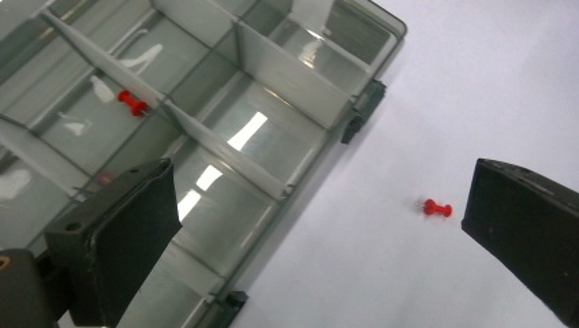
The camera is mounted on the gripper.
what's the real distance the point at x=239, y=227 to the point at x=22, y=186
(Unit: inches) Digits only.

4.3

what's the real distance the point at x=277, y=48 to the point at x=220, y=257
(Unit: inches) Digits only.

4.1

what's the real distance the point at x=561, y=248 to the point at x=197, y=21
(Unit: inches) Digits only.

6.6

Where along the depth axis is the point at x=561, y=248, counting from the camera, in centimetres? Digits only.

6.1

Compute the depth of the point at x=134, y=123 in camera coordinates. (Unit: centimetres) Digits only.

15.6

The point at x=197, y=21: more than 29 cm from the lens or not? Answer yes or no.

no

